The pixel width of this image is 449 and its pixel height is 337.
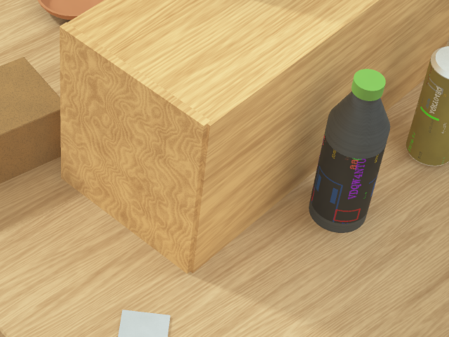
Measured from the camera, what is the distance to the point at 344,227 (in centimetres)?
122.2

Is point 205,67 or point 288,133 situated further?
point 288,133

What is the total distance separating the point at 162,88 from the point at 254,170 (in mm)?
152

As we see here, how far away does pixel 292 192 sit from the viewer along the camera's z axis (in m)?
1.262

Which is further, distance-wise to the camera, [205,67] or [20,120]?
[20,120]

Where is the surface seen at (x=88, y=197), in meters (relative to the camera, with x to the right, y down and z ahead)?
(-0.140, 0.030, 1.228)

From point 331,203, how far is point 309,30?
184mm

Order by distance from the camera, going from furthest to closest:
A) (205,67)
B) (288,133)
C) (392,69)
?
(392,69), (288,133), (205,67)

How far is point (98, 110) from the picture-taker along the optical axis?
1126 mm

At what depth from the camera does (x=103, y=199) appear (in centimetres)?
120.8

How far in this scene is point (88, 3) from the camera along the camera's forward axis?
4.707 ft

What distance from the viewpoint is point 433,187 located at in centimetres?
128.5

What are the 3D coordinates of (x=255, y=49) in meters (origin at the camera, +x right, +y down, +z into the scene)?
(0.029, -0.109, 1.099)

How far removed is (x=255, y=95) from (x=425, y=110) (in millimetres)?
265

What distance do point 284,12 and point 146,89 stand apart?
0.172m

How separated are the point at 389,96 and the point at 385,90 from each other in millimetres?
23

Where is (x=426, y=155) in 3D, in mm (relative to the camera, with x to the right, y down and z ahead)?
(218, -14, 1292)

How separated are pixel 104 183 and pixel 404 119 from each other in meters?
0.368

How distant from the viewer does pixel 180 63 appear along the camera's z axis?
1.077 metres

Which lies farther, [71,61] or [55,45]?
[55,45]

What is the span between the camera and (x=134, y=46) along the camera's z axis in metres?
1.086

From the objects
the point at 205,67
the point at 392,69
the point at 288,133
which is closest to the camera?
the point at 205,67

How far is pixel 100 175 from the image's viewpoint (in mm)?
1187
